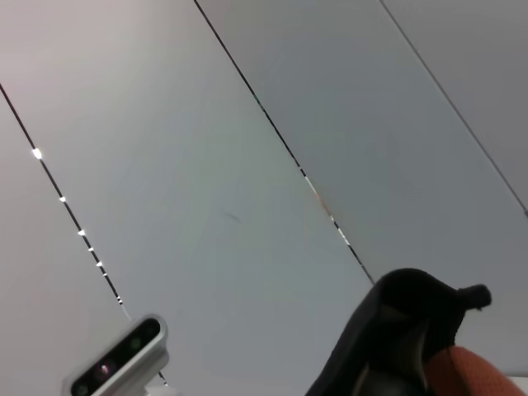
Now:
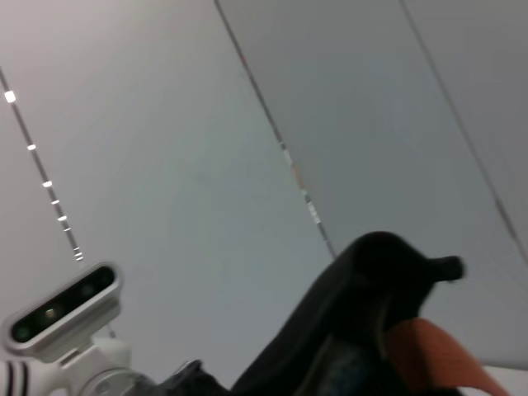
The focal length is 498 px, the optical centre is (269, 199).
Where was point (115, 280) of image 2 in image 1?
[160, 330]
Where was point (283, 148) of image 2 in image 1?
[303, 174]
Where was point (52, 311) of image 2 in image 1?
[106, 367]
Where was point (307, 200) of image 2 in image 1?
[336, 226]
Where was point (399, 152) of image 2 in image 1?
[421, 171]
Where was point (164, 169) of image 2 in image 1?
[192, 207]
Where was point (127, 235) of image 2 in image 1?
[162, 275]
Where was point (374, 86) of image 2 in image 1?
[389, 109]
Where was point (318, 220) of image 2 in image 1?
[347, 242]
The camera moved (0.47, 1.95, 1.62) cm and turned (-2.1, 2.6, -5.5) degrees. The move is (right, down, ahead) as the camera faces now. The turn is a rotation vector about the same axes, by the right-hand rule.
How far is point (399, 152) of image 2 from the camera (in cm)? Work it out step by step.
Same point in image 1: (421, 171)
Lens distortion: small
Corrected for the turn = (421, 171) rotated by (2.1, -2.6, 5.5) degrees = (400, 167)
Parallax in y = 167 - 152 = 15 px
Pixels from centre = 167 - 199 = -32 px
Depth = (focal length × move down - pixels from centre × move ahead) / parallax = (498 × 1.95 - (-32) × 1.62) / 15 = (971.1 - (-51.84)) / 15 = 1022.94 / 15 = 68.2 cm
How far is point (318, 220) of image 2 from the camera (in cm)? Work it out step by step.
Same point in image 1: (347, 242)
Lens distortion: small
Corrected for the turn = (347, 242) rotated by (2.1, -2.6, 5.5) degrees = (320, 230)
Parallax in y = 230 - 220 = 10 px
Pixels from centre = 230 - 199 = 31 px
Depth = (focal length × move down - pixels from centre × move ahead) / parallax = (498 × 1.95 - 31 × 1.62) / 10 = (971.1 - 50.22) / 10 = 920.88 / 10 = 92.1 cm
